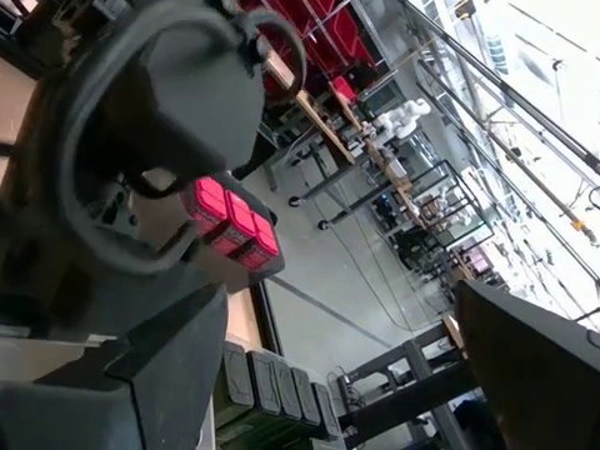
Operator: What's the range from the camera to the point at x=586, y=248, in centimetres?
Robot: 440.0 cm.
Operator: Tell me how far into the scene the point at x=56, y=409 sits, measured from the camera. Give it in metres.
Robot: 0.043 m.
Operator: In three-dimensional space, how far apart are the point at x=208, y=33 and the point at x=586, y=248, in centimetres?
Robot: 531.0 cm.
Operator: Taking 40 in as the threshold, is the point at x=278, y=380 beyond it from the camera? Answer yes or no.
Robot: No.
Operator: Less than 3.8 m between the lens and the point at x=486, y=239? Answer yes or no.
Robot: No.
